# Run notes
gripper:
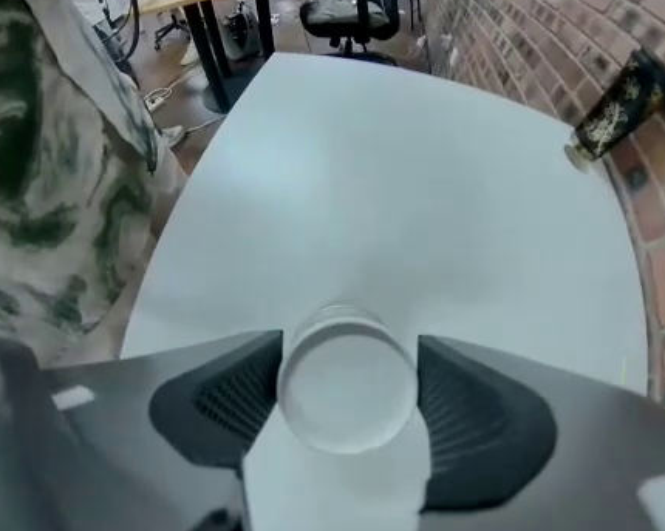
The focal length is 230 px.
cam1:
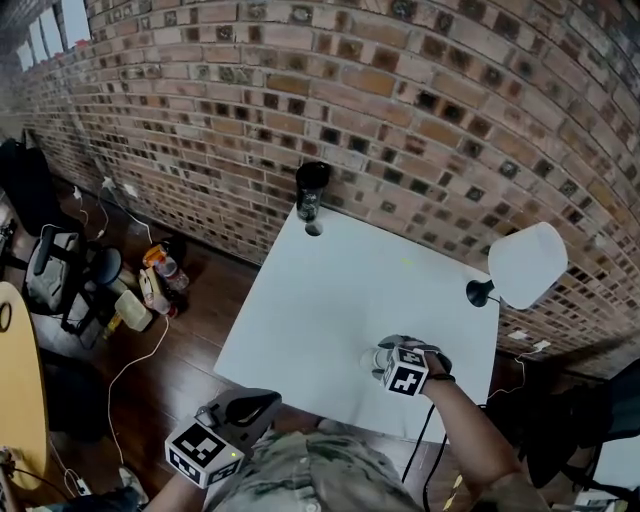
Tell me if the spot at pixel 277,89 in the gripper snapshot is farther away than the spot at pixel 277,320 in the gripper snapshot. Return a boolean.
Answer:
True
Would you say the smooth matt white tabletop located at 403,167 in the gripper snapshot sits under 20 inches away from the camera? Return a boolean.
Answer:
True
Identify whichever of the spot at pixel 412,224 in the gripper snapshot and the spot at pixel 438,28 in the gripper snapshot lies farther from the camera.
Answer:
spot at pixel 438,28 in the gripper snapshot
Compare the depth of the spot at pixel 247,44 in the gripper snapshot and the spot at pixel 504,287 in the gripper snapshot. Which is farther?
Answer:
spot at pixel 247,44 in the gripper snapshot
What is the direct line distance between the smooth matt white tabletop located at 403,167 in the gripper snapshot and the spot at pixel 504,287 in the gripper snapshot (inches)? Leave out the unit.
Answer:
6.1
